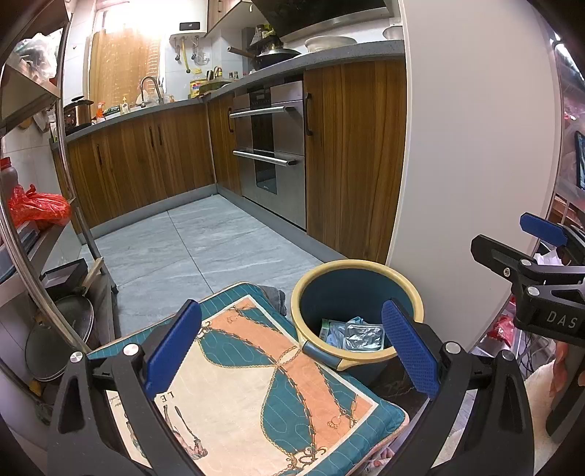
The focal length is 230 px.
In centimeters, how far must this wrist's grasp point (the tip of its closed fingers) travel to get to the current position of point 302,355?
25.5

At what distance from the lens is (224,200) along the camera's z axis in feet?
5.182

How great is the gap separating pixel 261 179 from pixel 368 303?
2.610ft

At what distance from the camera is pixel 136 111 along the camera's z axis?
103.9 cm

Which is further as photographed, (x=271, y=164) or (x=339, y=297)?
(x=271, y=164)

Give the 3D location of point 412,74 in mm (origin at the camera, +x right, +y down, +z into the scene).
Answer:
(223, -303, 281)

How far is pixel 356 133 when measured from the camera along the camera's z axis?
1.831 feet

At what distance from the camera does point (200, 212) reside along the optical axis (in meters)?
1.440

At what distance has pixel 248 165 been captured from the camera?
1.134 meters

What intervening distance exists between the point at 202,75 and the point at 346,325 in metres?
2.211

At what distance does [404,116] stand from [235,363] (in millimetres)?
624

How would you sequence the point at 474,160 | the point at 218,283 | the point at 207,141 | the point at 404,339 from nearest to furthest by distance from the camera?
1. the point at 404,339
2. the point at 474,160
3. the point at 218,283
4. the point at 207,141

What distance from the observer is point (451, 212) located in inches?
13.24

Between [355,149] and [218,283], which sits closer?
[355,149]

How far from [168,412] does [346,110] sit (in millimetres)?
791

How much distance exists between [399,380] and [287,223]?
788 millimetres

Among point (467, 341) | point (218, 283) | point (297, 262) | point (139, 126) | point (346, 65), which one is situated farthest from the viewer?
point (139, 126)

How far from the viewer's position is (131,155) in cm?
115.9

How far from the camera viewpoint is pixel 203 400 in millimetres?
262

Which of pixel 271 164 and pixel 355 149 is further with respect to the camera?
pixel 271 164

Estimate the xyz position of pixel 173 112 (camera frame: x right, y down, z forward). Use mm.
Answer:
(-802, -876, 1221)

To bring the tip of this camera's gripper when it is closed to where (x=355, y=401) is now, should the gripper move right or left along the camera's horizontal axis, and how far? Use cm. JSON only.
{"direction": "right", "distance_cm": 9.4}

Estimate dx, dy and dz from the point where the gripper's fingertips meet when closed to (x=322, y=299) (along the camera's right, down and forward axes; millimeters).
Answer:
(76, 102, 377)

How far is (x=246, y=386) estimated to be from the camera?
0.947 ft

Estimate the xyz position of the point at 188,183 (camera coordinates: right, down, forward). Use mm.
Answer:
(-755, -423, 1529)

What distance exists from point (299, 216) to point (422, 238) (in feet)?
1.897

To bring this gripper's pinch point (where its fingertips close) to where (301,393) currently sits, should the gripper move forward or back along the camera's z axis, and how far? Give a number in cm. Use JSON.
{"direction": "forward", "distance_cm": 14.5}
